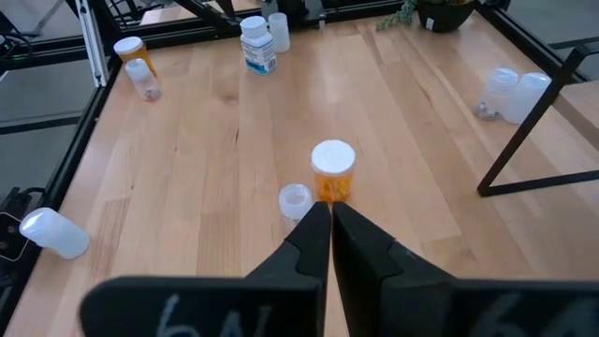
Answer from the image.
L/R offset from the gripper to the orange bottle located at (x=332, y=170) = Right: 2.3cm.
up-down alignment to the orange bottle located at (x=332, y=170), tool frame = Down: 5.5cm.
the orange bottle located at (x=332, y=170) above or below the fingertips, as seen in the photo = Above.
